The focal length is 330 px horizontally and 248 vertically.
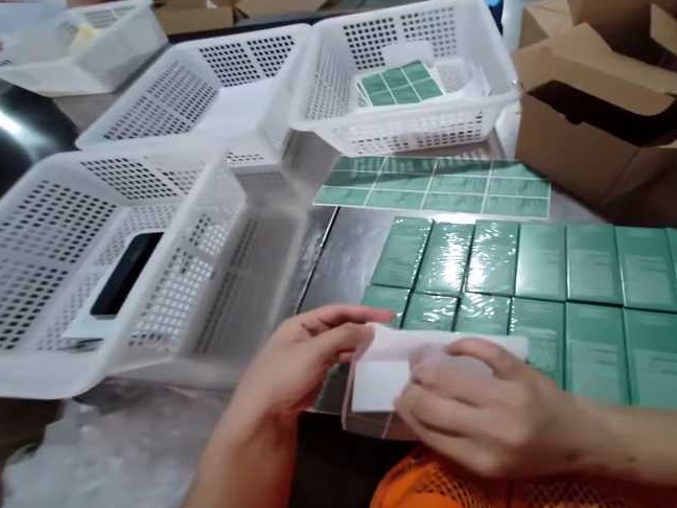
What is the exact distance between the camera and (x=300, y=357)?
0.233 metres

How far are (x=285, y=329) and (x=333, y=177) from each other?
0.372 m

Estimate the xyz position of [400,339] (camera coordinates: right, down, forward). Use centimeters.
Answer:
(5.0, 8.8, 25.6)

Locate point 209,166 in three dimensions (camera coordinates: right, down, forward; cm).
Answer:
(-15.3, -14.7, 46.8)

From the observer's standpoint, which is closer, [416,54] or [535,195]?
[535,195]

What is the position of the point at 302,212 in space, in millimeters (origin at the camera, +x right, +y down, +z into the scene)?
(-57, -103, 643)

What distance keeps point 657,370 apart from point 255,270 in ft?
1.727

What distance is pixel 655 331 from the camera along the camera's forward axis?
0.776ft

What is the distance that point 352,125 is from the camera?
0.461m

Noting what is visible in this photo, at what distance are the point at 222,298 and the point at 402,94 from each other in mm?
556

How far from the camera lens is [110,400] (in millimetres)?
856

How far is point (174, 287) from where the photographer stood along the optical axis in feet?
1.471

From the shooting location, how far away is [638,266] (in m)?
0.268

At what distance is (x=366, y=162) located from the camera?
20.99 inches

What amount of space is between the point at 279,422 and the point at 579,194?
441mm

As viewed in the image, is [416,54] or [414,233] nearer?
[414,233]

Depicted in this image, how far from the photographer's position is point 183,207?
0.436 m

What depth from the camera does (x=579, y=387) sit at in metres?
0.241

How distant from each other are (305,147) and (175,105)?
29.1 centimetres

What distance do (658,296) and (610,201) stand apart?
0.542ft
